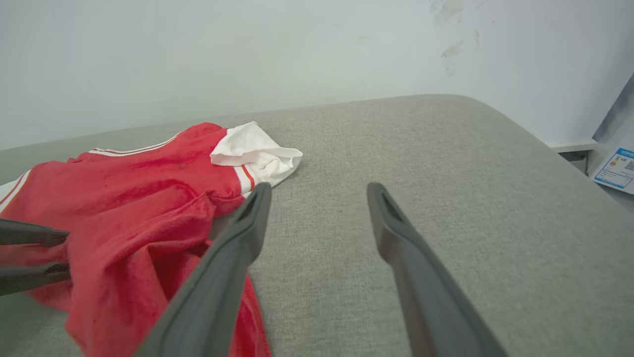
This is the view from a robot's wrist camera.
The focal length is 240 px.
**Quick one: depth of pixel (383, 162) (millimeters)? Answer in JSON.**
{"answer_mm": 266}

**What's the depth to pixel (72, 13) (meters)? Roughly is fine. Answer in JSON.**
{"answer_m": 0.46}

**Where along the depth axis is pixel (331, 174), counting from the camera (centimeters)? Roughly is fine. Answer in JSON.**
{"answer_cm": 26}

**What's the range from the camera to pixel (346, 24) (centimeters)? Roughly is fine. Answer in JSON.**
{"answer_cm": 49}

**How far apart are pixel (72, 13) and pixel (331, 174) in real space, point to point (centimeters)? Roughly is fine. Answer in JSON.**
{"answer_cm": 64}

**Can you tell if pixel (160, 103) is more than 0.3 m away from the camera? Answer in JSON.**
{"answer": true}

